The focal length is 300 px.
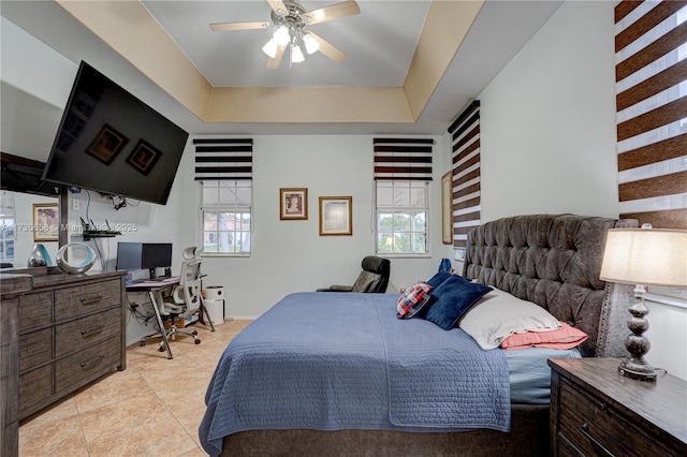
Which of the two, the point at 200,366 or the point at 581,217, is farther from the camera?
the point at 200,366

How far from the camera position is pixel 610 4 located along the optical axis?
159 centimetres

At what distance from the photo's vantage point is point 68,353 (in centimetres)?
222

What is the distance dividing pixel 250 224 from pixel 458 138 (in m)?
3.03

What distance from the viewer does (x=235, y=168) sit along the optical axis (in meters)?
4.36

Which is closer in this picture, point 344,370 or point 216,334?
point 344,370

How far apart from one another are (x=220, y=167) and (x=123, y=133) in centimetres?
155

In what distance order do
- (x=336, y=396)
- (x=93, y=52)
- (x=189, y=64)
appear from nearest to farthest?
(x=336, y=396) < (x=93, y=52) < (x=189, y=64)

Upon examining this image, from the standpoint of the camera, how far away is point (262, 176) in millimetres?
4398

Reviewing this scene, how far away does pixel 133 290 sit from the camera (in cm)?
302

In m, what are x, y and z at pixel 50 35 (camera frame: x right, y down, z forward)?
(-2.20, -1.45, 2.28)

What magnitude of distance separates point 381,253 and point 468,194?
153 centimetres

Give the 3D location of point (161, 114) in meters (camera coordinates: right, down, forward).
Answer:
(-2.11, -1.33, 3.52)

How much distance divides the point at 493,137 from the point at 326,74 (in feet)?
6.48

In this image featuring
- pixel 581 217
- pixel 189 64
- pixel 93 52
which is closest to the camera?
pixel 581 217

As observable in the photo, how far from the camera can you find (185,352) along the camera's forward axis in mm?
3154

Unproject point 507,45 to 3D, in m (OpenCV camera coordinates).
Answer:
(1.25, -1.40, 2.32)

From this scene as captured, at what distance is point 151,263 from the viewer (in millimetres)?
3523

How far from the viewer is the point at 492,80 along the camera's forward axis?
112 inches

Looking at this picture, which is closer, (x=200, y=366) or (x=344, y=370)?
(x=344, y=370)

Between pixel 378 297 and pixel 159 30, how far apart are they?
10.3ft

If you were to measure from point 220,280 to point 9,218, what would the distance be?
2464mm

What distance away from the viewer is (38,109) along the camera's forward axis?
7.88 feet
